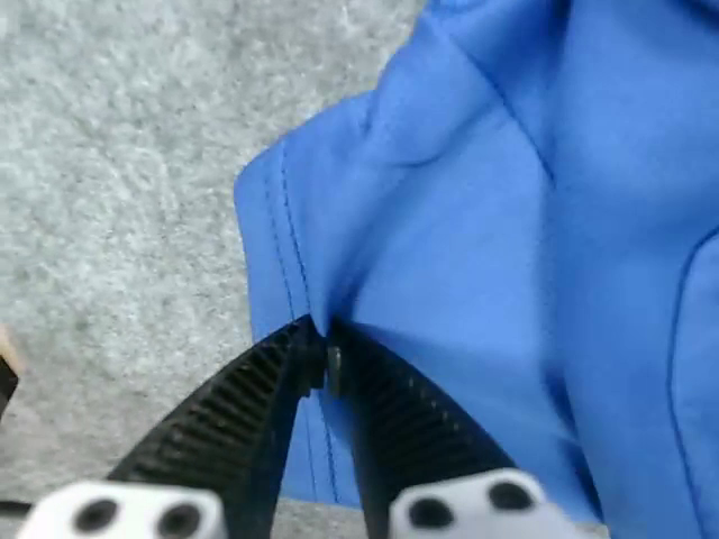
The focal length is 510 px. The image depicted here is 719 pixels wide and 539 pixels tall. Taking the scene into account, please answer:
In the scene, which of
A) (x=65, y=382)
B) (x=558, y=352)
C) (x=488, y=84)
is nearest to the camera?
(x=488, y=84)

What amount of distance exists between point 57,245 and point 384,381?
0.088m

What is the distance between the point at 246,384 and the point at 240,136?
0.168 feet

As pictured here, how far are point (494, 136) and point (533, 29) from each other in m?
0.020

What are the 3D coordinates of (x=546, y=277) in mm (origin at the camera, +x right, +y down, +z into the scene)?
(41, 3, 109)

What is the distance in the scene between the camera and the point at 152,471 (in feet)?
0.268

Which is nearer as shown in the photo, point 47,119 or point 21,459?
point 47,119

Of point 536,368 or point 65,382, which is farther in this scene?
point 65,382

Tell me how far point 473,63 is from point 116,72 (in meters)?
0.071

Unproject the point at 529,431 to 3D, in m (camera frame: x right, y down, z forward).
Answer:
(0.043, 0.041, 0.124)

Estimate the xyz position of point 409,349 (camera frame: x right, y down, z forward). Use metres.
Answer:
(0.013, 0.021, 0.121)

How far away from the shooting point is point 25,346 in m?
0.145

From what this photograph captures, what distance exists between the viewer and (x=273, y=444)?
0.097m

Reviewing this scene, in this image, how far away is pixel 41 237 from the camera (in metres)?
0.127

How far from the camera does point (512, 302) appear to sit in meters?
0.113

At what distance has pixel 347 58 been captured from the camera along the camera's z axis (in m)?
0.096

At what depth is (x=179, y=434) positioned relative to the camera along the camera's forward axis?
0.090m

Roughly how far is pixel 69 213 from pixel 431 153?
0.286ft

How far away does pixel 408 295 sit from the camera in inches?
4.61

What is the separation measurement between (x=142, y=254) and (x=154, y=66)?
0.045 m

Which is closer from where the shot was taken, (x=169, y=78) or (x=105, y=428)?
(x=169, y=78)

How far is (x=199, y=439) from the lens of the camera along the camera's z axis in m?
0.089

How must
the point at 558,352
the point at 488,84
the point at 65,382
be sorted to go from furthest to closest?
the point at 65,382, the point at 558,352, the point at 488,84
